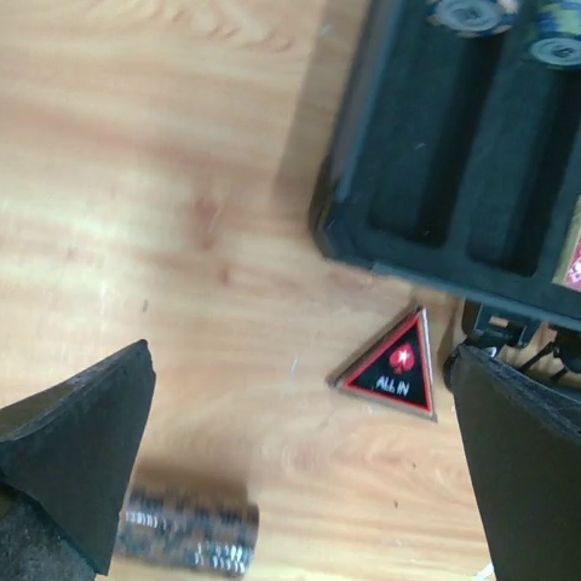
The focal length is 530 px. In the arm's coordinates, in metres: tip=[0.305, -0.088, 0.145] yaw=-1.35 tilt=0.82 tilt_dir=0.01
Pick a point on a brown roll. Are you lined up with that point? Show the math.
Brown roll: pixel (189, 529)
Going straight down, the gripper lands at: (244, 302)
Gap right in the picture ≈ -0.030 m
Gap up in the picture ≈ -0.107 m
Picture right, in the arm's axes = (cos(yaw), sin(yaw)) = (cos(-1.35), sin(-1.35)) = (0.219, -0.976)
Picture up, in the arm's axes = (-sin(yaw), cos(yaw)) = (0.976, 0.219)
Move = gap right · picture right + gap up · picture up = -0.030 · (0.219, -0.976) + (-0.107) · (0.976, 0.219) = (-0.111, 0.006) m
New position = tip + move = (0.305, -0.088) + (-0.111, 0.006) = (0.194, -0.082) m
Distance to move = √((-0.111)² + 0.006²) = 0.111 m
Lined up (within 0.02 m)? 0.111 ≥ 0.02, so no
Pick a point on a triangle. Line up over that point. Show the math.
Triangle: pixel (389, 378)
Going straight down, the gripper lands at: (244, 302)
Gap right in the picture ≈ 0.083 m
Gap up in the picture ≈ -0.043 m
Picture right, in the arm's axes = (cos(yaw), sin(yaw)) = (cos(-1.35), sin(-1.35)) = (0.219, -0.976)
Picture up, in the arm's axes = (-sin(yaw), cos(yaw)) = (0.976, 0.219)
Move = gap right · picture right + gap up · picture up = 0.083 · (0.219, -0.976) + (-0.043) · (0.976, 0.219) = (-0.024, -0.090) m
New position = tip + move = (0.305, -0.088) + (-0.024, -0.090) = (0.281, -0.178) m
Distance to move = √((-0.024)² + (-0.090)²) = 0.093 m
Lined up before the move (within 0.02 m)? 0.093 ≥ 0.02, so no
